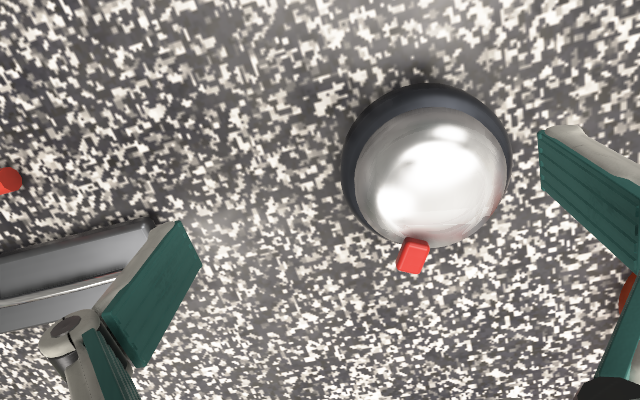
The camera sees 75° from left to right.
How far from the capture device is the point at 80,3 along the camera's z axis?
0.253 meters

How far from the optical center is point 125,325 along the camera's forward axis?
0.132 m

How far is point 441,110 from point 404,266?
9.5cm

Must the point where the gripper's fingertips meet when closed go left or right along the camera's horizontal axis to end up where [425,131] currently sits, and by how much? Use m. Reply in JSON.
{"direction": "right", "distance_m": 0.045}

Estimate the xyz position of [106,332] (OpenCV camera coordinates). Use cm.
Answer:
(-6.6, 4.1, 13.0)

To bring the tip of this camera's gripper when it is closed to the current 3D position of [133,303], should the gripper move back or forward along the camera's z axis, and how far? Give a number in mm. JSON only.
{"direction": "back", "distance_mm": 35}

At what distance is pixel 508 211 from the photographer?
0.302 metres

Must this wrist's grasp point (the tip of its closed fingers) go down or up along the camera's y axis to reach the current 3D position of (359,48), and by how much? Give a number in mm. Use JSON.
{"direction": "up", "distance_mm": 94}

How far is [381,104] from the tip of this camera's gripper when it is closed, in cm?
10.4

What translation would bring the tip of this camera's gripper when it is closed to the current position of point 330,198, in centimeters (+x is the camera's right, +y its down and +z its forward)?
(-0.6, -0.3, 13.2)

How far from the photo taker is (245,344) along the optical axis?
372 mm

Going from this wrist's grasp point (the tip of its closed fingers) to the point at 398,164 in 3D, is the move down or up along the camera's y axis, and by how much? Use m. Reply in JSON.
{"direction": "up", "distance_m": 0.022}

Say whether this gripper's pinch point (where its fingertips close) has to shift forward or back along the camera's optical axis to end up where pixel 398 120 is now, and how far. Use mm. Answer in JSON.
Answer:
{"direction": "forward", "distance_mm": 69}

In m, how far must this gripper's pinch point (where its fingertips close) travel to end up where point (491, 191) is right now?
0.111

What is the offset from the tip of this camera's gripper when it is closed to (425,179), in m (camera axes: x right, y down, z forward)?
(0.047, -0.013, 0.068)

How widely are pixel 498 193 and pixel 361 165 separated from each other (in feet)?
0.269

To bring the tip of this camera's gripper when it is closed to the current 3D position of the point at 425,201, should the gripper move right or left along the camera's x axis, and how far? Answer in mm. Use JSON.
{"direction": "right", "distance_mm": 48}

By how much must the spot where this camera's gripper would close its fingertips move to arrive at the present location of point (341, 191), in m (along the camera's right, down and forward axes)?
(0.002, -0.008, 0.129)

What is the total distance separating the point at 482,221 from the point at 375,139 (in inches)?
3.24

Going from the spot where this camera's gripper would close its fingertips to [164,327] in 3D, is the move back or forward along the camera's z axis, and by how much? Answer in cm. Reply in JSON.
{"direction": "back", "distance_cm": 2.2}
